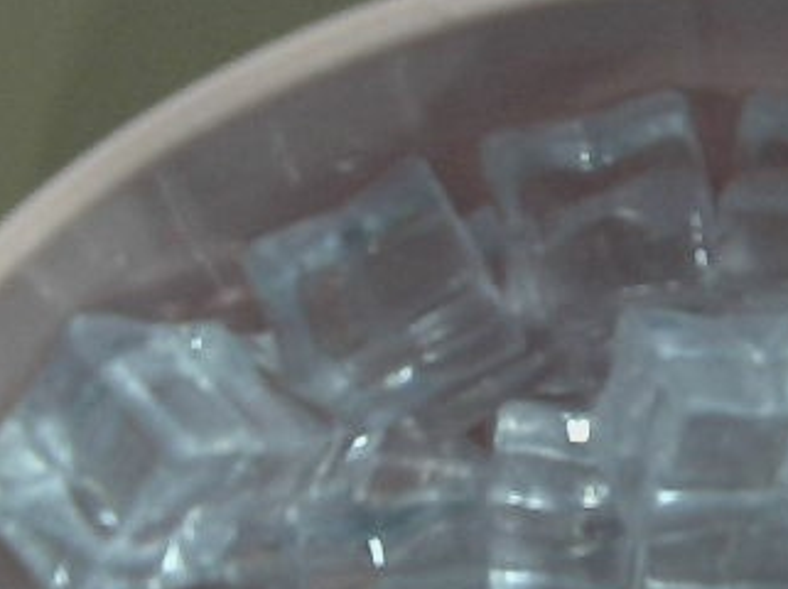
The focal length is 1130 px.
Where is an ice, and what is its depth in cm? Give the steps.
Position in the image: (384, 366)
Opposite edges: (328, 213), (440, 420)
Size in pixels = √((440 - 328)² + (420 - 213)²) = 235 px
True size ≈ 3.0 cm
Distance from the camera = focal length × true size / size in pixels = 1130 × 3.0 / 235 = 14.4 cm
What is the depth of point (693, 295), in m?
0.14
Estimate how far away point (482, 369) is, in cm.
14.5
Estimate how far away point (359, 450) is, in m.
0.14
